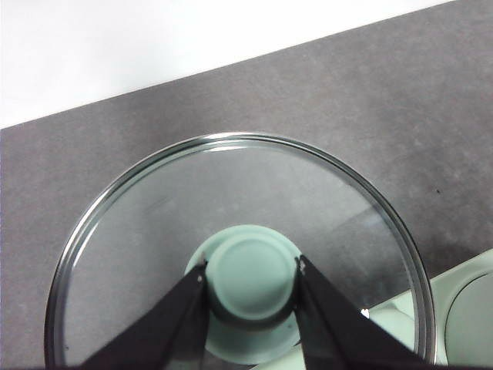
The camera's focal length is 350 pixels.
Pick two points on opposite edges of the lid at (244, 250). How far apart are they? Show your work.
True span ≈ 14.8 cm
Edge pixels: (64, 250), (416, 250)
Span in the image = 416 − 64 = 352 px
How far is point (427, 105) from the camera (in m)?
0.51
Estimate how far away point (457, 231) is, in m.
0.42
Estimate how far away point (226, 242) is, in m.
0.11
